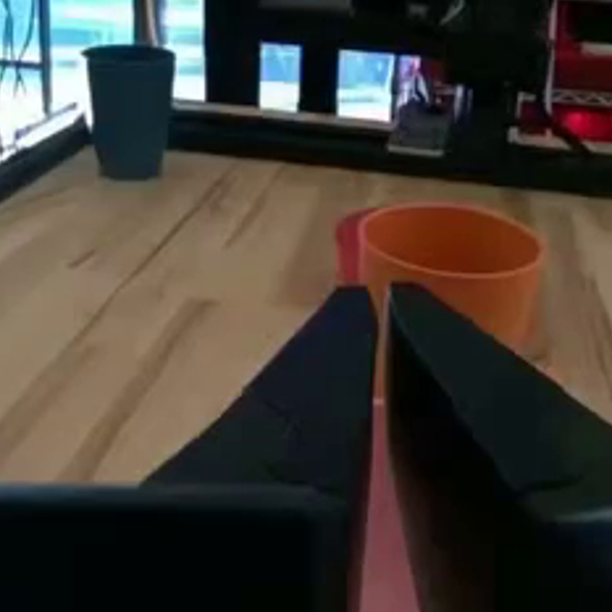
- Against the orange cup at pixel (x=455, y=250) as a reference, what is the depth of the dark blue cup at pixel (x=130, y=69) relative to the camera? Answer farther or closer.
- farther
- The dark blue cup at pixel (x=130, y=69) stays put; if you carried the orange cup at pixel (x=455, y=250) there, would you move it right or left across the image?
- left
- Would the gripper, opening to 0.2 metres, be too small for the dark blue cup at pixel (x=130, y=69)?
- no
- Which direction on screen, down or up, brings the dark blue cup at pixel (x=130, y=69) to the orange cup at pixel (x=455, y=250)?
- down
